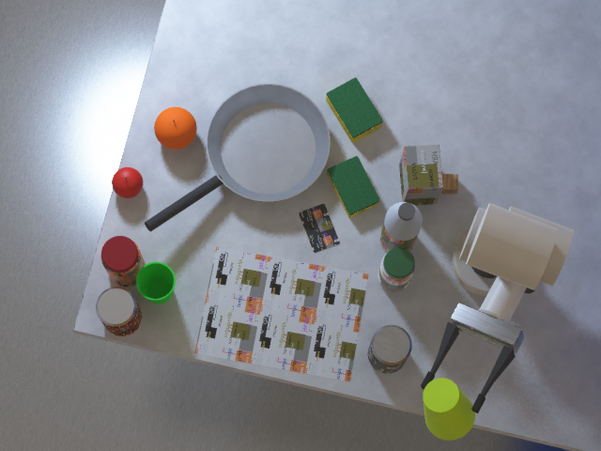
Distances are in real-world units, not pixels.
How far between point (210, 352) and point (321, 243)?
11.72 inches

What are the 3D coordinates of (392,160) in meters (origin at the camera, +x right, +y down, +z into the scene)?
(0.181, -0.128, 2.670)

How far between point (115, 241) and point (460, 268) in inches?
25.51

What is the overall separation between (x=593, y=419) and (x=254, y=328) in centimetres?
65.6

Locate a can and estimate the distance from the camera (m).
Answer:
(118, 311), 2.475 m

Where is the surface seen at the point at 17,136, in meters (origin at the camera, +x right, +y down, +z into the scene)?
(-0.723, -0.227, 3.486)

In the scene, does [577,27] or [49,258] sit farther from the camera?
[49,258]

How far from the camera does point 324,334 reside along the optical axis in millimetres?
2581

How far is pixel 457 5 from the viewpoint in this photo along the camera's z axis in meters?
2.75

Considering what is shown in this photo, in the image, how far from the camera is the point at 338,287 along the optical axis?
8.544 ft

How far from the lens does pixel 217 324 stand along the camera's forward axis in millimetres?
2583

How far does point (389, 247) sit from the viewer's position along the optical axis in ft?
8.45

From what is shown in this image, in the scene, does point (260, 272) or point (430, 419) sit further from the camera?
point (260, 272)

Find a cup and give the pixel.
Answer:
[156, 282]

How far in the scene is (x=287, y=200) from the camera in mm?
2646

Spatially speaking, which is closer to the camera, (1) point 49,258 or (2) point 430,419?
(2) point 430,419

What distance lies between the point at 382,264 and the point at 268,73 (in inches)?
18.75

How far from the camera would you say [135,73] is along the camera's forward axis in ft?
11.59

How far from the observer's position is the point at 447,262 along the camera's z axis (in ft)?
8.59
